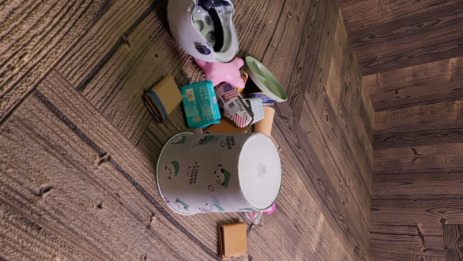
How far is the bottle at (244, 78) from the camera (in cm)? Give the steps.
Edge pixels: (245, 71), (237, 91)
Physical size ≈ 7.6 cm
Apparent size = √((245 - 237)² + (91 - 71)²) = 22 px
Focal length ≈ 330 px
Depth = focal length × physical size / apparent size = 330 × 7.6 / 22 = 114.0 cm
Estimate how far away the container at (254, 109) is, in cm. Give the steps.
Edge pixels: (231, 115), (264, 115)
Physical size ≈ 12.0 cm
Apparent size = 264 - 231 = 33 px
Depth = focal length × physical size / apparent size = 330 × 12.0 / 33 = 120.0 cm
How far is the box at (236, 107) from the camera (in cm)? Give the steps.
Edge pixels: (215, 86), (251, 124)
Physical size ≈ 16.7 cm
Apparent size = √((251 - 215)² + (124 - 86)²) = 52 px
Depth = focal length × physical size / apparent size = 330 × 16.7 / 52 = 106.0 cm
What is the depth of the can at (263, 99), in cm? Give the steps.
Edge pixels: (250, 93), (273, 104)
Physical size ≈ 10.0 cm
Apparent size = √((273 - 250)² + (104 - 93)²) = 25 px
Depth = focal length × physical size / apparent size = 330 × 10.0 / 25 = 132.0 cm
